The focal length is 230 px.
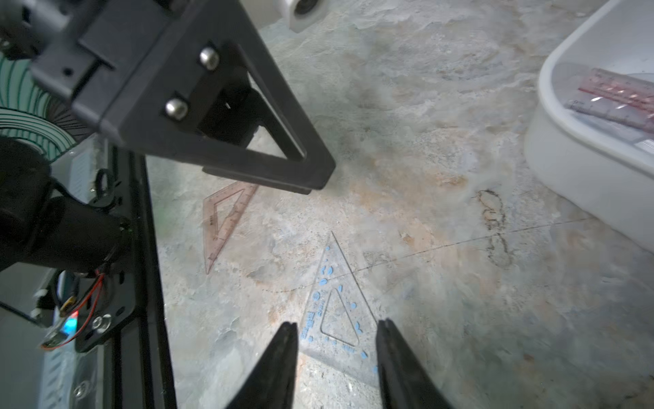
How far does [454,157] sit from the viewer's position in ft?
0.635

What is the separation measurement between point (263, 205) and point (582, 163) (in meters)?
0.244

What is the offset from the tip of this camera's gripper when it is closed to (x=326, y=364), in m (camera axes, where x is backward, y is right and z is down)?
(-0.064, -0.005, 0.055)

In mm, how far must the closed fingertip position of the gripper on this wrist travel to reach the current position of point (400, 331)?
81

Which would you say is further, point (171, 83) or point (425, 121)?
point (425, 121)

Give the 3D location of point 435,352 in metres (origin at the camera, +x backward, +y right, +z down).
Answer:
(-0.144, 0.064, 0.089)

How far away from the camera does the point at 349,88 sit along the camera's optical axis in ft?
0.946

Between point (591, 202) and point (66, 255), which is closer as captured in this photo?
point (591, 202)

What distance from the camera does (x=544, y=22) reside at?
229 millimetres

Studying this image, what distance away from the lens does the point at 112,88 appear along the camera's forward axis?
0.077m

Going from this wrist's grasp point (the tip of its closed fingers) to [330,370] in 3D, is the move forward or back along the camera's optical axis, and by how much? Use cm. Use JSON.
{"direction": "forward", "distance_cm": 6.2}

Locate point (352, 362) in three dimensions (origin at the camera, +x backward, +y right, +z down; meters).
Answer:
(-0.155, 0.013, 0.102)

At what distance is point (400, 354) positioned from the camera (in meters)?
0.075

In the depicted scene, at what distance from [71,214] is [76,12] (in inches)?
9.52

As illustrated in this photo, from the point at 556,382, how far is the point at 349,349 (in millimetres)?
115

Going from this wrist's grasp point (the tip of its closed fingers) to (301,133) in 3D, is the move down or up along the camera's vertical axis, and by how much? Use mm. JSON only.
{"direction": "up", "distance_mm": 81}

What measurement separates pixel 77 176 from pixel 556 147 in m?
0.616

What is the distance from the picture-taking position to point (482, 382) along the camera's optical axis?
132 mm

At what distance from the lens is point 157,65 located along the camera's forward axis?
0.079m

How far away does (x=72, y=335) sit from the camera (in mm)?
226

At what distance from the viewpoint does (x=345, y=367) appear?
155 mm

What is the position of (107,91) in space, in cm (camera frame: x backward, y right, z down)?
(-7.7, -7.6, -3.4)

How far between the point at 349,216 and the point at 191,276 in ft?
0.565

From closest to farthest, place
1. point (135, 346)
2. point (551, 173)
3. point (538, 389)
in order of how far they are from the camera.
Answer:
point (538, 389)
point (551, 173)
point (135, 346)

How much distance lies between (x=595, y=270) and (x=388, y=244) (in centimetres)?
12.2

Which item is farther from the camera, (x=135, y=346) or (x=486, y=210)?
(x=135, y=346)

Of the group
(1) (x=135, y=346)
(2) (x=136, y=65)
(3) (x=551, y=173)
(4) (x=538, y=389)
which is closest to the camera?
(2) (x=136, y=65)
